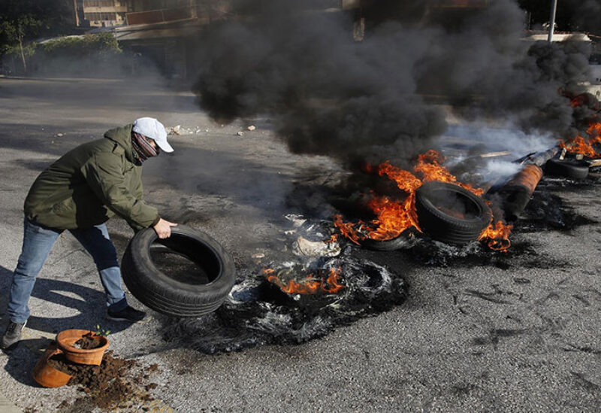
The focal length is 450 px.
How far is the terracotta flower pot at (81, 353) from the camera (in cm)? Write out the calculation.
Endpoints: (55, 337), (109, 345)
Real size ~ 39.6 cm
Apparent size = sqrt((109 - 55)**2 + (345 - 337)**2) = 55 px
Distance = focal length * real size / apparent size = 450 * 39.6 / 55 = 324.0 cm
